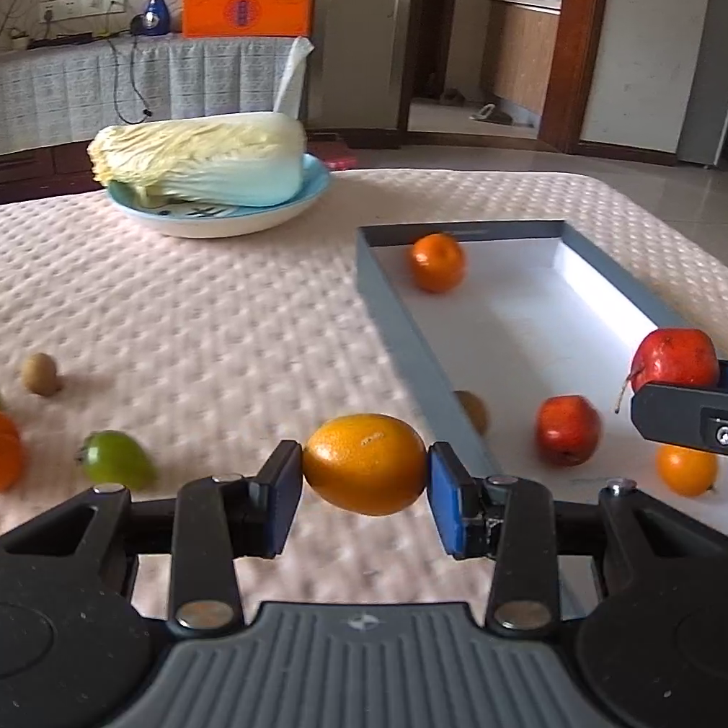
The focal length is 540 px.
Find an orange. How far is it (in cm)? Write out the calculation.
Location: (365, 463)
Endpoints: (365, 414), (365, 514)
Span in the image = 514 - 414 = 100 px
Physical span ≈ 2.7 cm
Depth = focal length * physical span / span in the image = 540 * 2.7 / 100 = 14.6 cm
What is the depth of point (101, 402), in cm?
26.2
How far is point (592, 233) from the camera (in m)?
0.50
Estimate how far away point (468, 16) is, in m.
3.12
